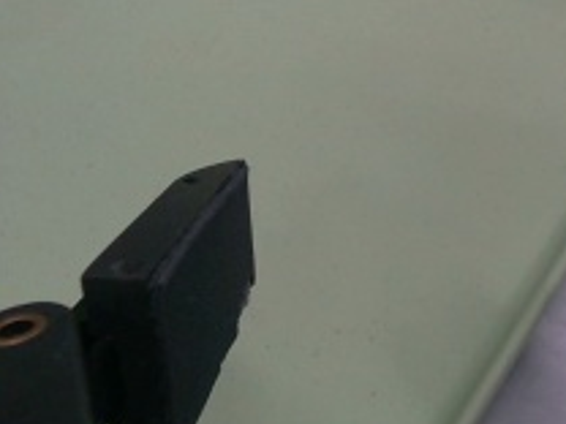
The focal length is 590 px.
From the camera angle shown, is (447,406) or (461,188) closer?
(447,406)

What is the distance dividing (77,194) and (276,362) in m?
0.079

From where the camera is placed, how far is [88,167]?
0.187 metres

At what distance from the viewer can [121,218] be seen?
0.572 feet

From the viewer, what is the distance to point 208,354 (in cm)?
8.5

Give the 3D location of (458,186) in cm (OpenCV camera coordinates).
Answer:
(4.8, -0.7, 15.8)

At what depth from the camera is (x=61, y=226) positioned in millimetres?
177

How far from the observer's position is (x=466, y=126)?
0.168m

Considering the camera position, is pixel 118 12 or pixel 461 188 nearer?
pixel 461 188

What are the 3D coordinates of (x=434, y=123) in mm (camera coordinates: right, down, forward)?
(45, -26, 171)

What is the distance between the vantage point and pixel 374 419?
132 millimetres

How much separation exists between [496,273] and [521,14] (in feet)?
0.320

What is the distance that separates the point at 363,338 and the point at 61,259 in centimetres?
8.3

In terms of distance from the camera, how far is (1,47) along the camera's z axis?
0.225 meters

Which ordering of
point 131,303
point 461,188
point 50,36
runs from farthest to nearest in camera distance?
point 50,36, point 461,188, point 131,303

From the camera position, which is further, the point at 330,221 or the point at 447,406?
the point at 330,221

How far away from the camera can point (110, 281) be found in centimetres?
7.1

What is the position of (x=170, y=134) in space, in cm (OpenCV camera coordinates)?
(-3.3, -2.4, 18.8)

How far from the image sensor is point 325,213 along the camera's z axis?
16.2 cm

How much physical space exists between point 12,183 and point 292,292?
0.303 feet

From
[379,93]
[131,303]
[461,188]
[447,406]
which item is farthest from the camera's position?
[379,93]

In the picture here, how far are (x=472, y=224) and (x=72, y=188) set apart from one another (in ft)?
0.374

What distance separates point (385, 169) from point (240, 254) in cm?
8.0
